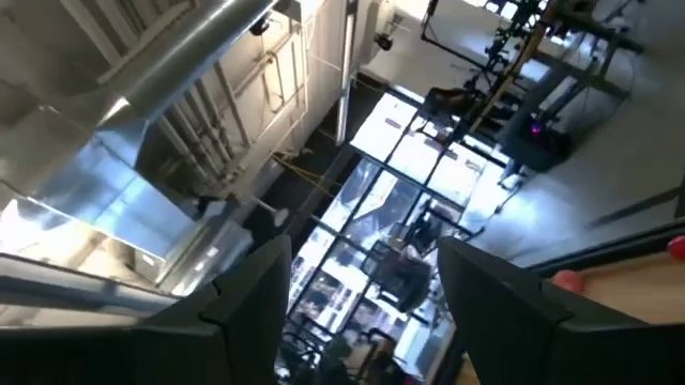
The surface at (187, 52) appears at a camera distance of 2.01 m.
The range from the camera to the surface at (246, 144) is 3.91 m.
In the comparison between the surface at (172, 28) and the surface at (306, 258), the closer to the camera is the surface at (172, 28).
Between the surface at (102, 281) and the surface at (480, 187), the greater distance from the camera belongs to the surface at (480, 187).
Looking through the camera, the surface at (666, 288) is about 0.35 m away.
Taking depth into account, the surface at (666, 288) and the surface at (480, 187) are 4.43 m apart.
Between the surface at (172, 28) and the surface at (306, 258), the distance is 3.09 m.
